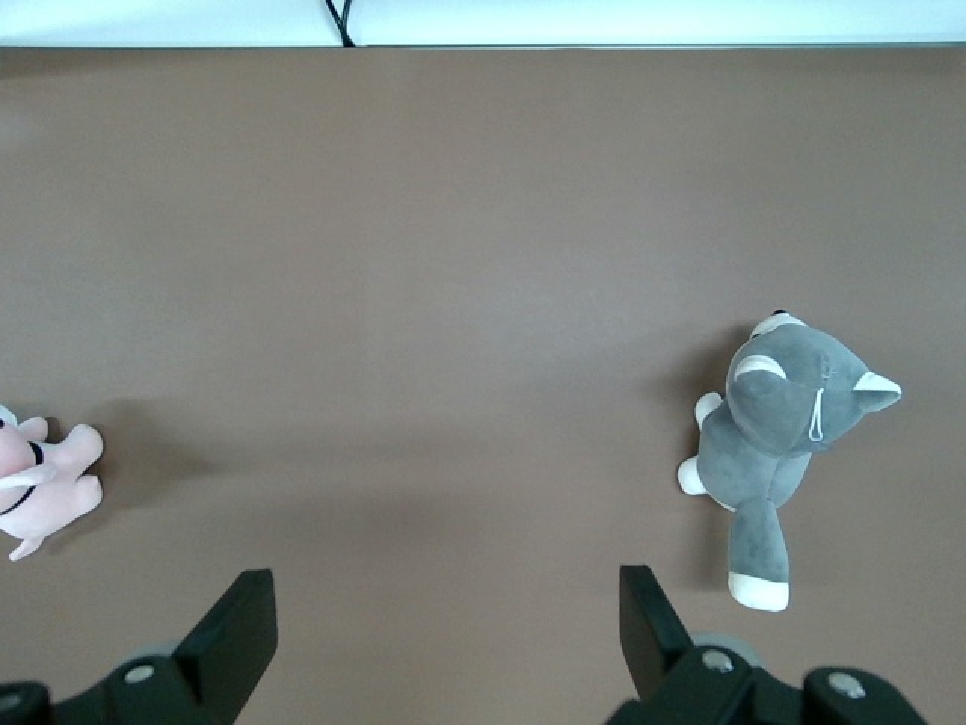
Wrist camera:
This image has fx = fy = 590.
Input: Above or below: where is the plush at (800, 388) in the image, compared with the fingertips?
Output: above
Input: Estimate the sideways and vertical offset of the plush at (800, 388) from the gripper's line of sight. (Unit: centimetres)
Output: 27.6 to the right; 0.2 up
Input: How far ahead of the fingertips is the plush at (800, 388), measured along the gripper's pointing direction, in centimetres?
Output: 32.0
